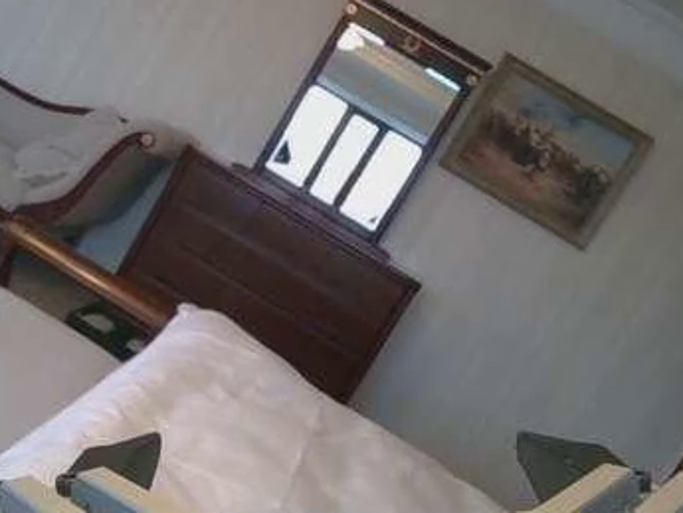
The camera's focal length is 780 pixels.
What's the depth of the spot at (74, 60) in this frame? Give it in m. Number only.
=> 3.67
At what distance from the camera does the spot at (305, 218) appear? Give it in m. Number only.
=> 3.26
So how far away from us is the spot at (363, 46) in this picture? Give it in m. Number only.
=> 3.62
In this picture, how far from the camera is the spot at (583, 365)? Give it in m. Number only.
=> 3.75
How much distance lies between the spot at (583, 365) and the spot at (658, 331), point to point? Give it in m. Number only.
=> 0.38
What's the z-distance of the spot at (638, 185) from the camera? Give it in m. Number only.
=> 3.68
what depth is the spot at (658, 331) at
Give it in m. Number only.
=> 3.73
